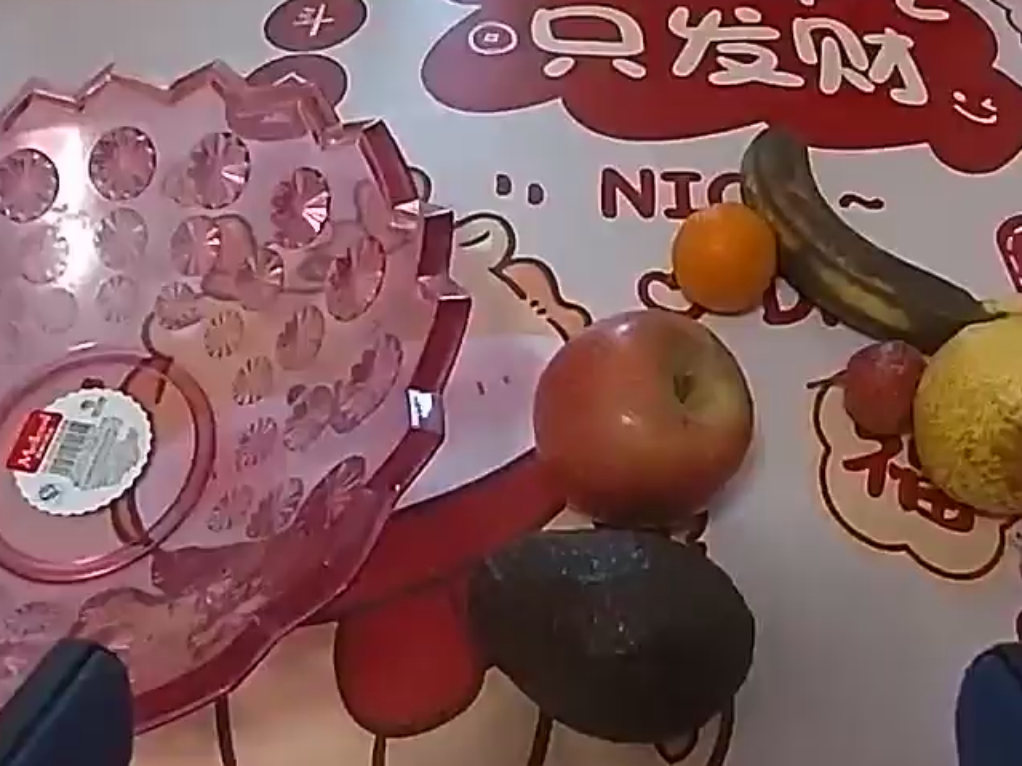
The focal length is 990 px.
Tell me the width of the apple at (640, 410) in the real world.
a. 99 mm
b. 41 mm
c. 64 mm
c.
